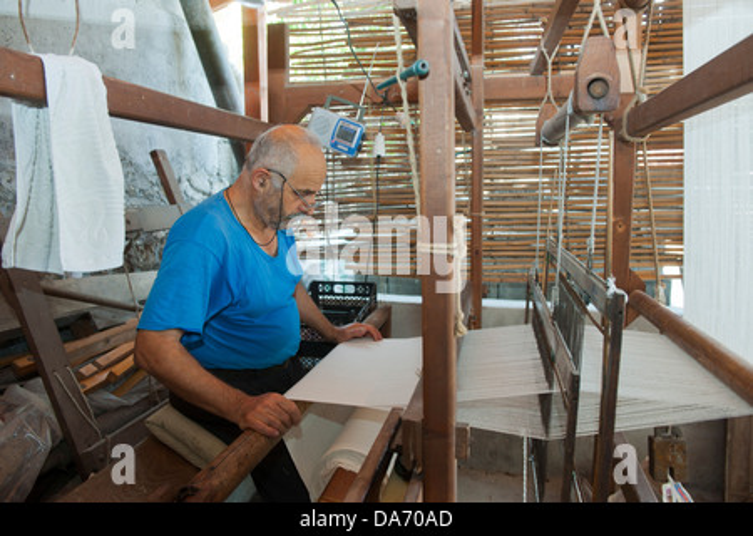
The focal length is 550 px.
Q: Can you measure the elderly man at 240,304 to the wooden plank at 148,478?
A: ~0.47 m.
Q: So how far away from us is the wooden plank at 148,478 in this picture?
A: ~1.30 m.
